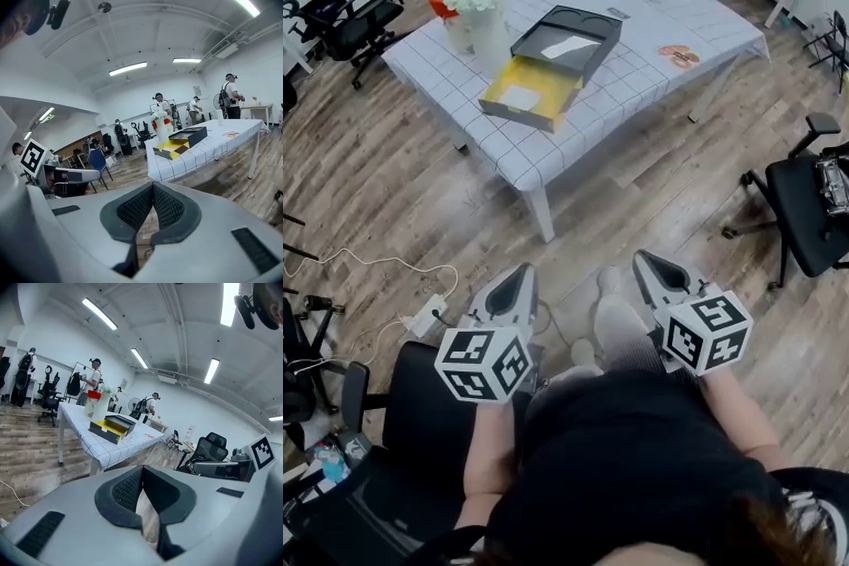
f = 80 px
How far apart are the surface at (99, 95) and the box at (180, 140) in real space, point to point (m)?
Answer: 4.49 m
What's the depth of the box at (180, 140) in this frame (m)?
Answer: 0.55 m
Which one's further back, the surface at (99, 95) or the surface at (212, 168)?
Answer: the surface at (99, 95)
